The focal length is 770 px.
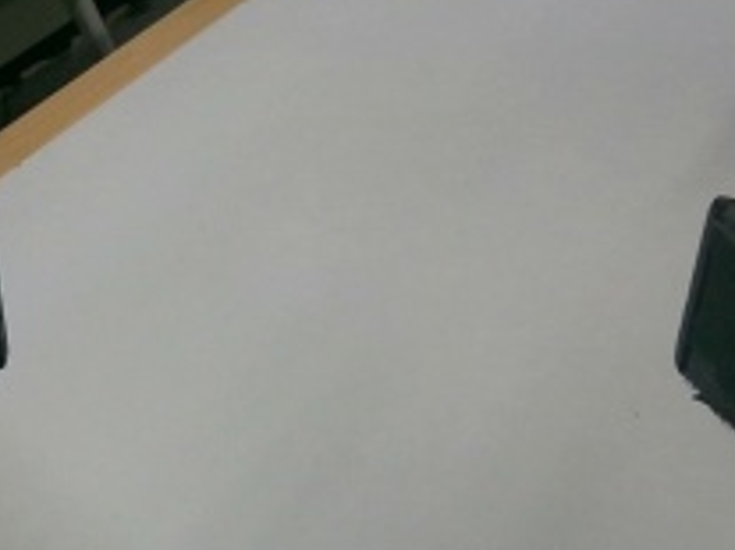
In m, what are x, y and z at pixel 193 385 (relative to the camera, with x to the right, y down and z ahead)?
(-0.063, 0.040, 0.273)

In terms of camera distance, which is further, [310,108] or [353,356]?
[310,108]

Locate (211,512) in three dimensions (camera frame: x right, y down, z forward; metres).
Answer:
(-0.048, 0.073, 0.233)

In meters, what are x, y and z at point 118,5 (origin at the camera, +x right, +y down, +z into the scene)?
(-0.735, -0.797, 2.191)

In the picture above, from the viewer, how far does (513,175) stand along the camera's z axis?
32.4cm

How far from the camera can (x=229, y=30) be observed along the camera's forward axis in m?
0.498

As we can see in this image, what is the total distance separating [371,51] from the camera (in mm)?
431

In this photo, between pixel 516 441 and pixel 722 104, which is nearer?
pixel 516 441

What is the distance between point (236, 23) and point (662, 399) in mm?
378

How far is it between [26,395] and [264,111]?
0.642ft

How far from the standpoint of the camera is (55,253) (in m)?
0.352

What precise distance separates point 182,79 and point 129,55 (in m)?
0.117

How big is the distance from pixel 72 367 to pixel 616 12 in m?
0.315

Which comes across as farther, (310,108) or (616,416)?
(310,108)

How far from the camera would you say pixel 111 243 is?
0.349 metres

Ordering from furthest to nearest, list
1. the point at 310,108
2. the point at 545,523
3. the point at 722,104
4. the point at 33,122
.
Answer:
the point at 33,122, the point at 310,108, the point at 722,104, the point at 545,523

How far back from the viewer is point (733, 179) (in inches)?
11.63

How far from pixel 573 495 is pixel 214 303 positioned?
15.3cm

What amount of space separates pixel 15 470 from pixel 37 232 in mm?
148

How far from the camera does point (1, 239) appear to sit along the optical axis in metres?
0.371

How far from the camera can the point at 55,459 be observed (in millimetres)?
260

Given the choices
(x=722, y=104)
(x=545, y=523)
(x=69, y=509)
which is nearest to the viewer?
(x=545, y=523)

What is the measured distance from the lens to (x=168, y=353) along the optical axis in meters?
0.288
